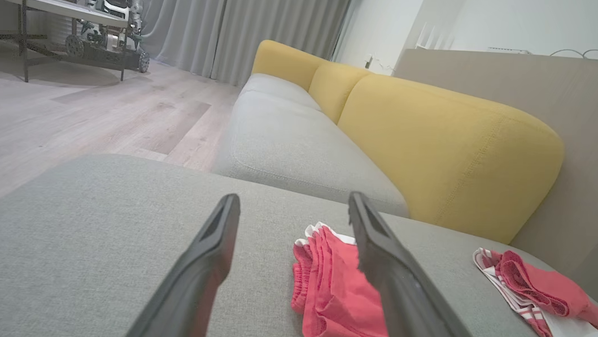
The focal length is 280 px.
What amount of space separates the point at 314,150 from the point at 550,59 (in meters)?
0.777

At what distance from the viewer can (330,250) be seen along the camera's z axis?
30.5cm

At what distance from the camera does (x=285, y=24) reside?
293.2 centimetres

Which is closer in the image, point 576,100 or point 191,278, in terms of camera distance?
point 191,278

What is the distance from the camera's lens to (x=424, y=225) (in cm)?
57.7

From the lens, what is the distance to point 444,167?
0.766 metres

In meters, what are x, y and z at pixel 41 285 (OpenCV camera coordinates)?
(-0.227, 0.104, 0.231)

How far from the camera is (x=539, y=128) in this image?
0.681 metres

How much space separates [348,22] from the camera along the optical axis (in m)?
2.826

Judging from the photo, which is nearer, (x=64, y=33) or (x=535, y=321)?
(x=535, y=321)

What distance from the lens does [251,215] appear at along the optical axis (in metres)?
0.412

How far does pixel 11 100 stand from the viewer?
115.9 cm

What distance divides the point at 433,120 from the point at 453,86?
0.494 m

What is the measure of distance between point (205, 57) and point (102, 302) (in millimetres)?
3151

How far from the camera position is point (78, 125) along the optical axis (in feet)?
3.856

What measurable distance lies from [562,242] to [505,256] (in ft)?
1.302

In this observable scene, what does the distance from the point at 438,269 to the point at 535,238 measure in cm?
52.2

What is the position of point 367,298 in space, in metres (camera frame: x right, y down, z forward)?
(0.069, 0.130, 0.282)

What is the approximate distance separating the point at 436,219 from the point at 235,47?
283.9 centimetres

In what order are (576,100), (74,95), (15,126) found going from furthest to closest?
1. (74,95)
2. (15,126)
3. (576,100)

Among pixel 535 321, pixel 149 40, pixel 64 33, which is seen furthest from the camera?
pixel 149 40

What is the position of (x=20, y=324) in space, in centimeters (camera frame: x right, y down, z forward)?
(-21.7, 12.2, 20.0)

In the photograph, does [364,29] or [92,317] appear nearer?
[92,317]
